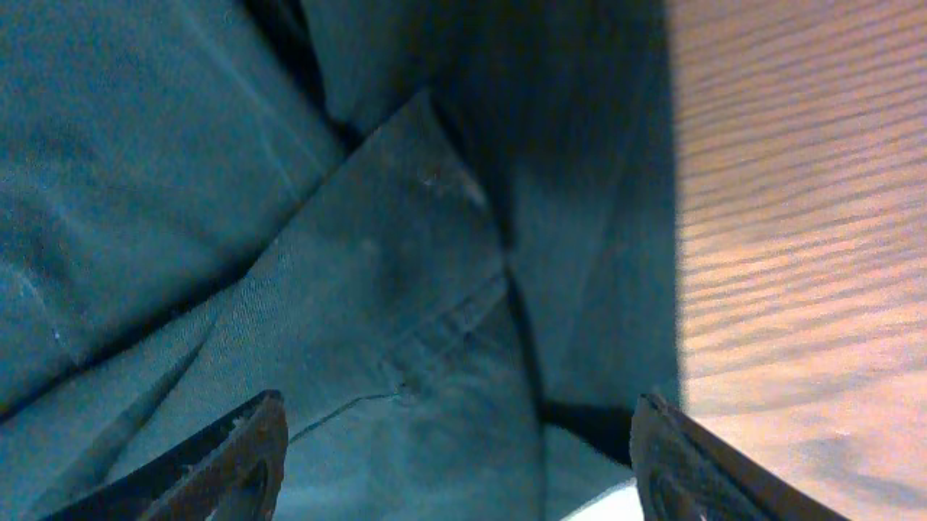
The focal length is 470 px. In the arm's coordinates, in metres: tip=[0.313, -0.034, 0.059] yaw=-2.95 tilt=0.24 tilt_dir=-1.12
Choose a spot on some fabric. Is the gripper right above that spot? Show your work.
Fabric: pixel (416, 277)
Where the gripper would land: (472, 317)
Offset right in the image ≈ -0.020 m
Offset up in the image ≈ 0.014 m
Image right, in the arm's axes = (cos(yaw), sin(yaw)) = (cos(-2.95), sin(-2.95)) = (-0.982, -0.190)
Image up, in the arm's axes = (-sin(yaw), cos(yaw)) = (0.190, -0.982)
Move = offset right × image right + offset up × image up = -0.020 × (-0.982, -0.190) + 0.014 × (0.190, -0.982) = (0.022, -0.010) m
Target = tip + move = (0.313, -0.034) + (0.022, -0.010) = (0.335, -0.044) m
Distance to move = √(0.022² + (-0.010)²) = 0.024 m
Lined up (within 0.02 m)? 0.024 ≥ 0.02, so no
